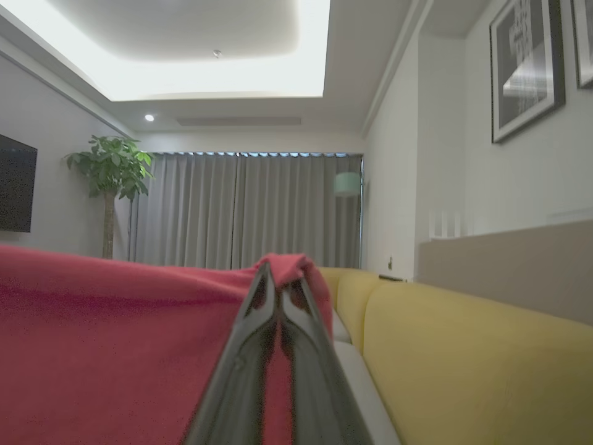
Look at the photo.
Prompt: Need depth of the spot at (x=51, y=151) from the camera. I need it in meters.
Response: About 2.616 meters.

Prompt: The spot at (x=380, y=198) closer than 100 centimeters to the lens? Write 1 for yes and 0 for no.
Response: 0

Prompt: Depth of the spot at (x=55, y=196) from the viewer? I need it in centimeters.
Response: Its depth is about 264.0 centimeters.

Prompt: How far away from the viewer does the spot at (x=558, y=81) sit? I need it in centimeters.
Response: I'd estimate 110.7 centimeters.

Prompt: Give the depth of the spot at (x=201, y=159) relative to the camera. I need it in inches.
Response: Close to 152.8 inches.

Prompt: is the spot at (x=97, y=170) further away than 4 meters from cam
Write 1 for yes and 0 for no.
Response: 0

